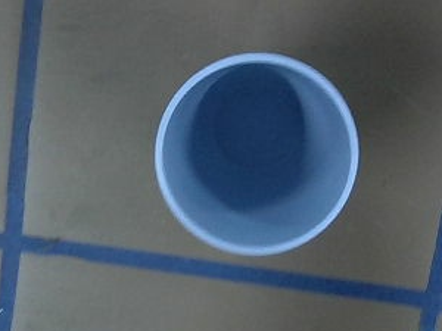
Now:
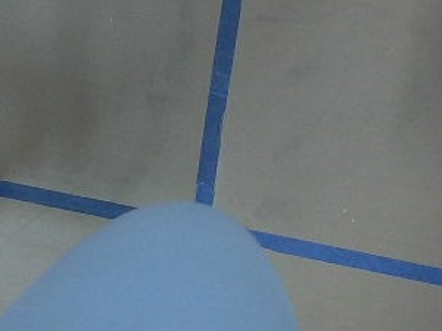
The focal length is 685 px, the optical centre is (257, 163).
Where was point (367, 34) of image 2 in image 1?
[162, 40]
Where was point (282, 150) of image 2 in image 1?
[89, 156]
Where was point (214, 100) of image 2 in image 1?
[20, 109]
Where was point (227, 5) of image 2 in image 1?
[27, 15]
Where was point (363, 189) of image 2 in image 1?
hidden
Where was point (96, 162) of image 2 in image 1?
out of view
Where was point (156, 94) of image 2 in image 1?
out of view
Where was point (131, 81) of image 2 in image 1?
out of view
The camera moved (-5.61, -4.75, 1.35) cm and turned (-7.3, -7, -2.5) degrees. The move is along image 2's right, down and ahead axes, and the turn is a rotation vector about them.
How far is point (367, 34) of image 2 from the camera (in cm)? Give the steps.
Match in image 1: (162, 40)
Lens distortion: small
Corrected for the turn = (162, 40) rotated by (7.3, 7, 2.5) degrees = (252, -54)
Disparity in x = 252 - 367 = -115 px
Pixels from centre = 252 - 257 = -5 px
Depth = (focal length · move right - pixels from centre · move ahead) / disparity = (685 · (-5.61) - (-5) · 1.35) / (-115) = (-3842.85 - (-6.75)) / (-115) = -3836.1 / (-115) = 33.4 cm
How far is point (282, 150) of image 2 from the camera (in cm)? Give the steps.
Match in image 1: (89, 156)
Lens distortion: small
Corrected for the turn = (89, 156) rotated by (7.3, 7, 2.5) degrees = (177, 64)
Disparity in x = 177 - 282 = -105 px
Pixels from centre = 177 - 257 = -80 px
Depth = (focal length · move right - pixels from centre · move ahead) / disparity = (685 · (-5.61) - (-80) · 1.35) / (-105) = (-3842.85 - (-108)) / (-105) = -3734.85 / (-105) = 35.6 cm
